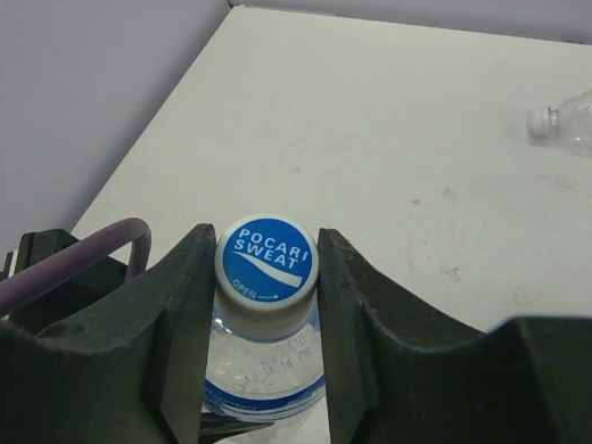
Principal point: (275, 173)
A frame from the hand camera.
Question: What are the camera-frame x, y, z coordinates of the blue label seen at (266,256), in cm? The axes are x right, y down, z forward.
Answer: (-0.2, 2.2, 13.2)

